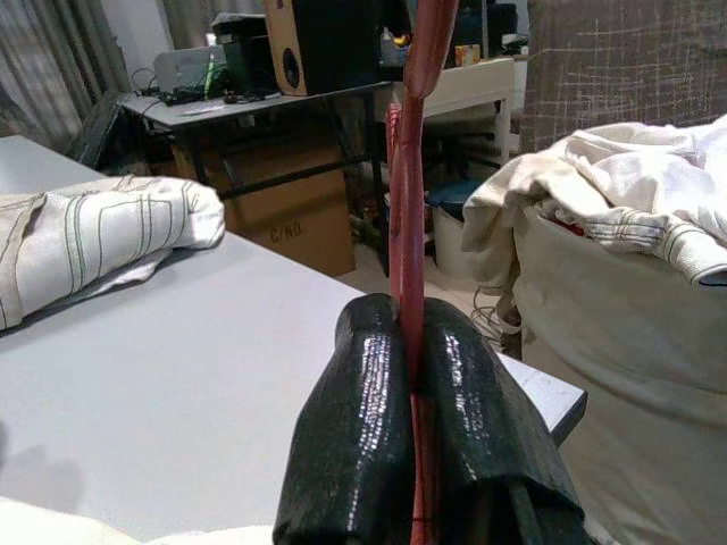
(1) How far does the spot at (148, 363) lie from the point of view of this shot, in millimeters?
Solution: 274 millimeters.
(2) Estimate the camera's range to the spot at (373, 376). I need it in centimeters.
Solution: 6.6 centimeters.
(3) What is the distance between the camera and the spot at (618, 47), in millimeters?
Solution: 598 millimeters.
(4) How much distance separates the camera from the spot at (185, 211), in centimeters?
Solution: 38.7 centimeters.
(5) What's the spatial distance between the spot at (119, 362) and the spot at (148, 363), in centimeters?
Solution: 2.0 centimeters.
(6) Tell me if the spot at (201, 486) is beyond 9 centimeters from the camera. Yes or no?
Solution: Yes.
